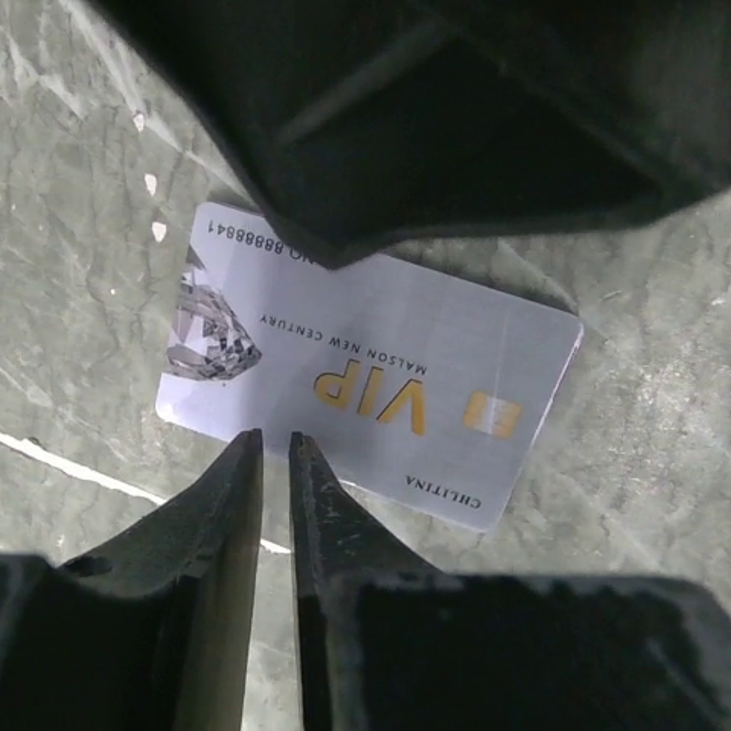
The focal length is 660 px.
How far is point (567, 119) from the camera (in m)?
0.060
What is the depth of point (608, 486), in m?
0.150
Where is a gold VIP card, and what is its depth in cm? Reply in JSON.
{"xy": [378, 357], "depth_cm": 14.6}
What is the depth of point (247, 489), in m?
0.118
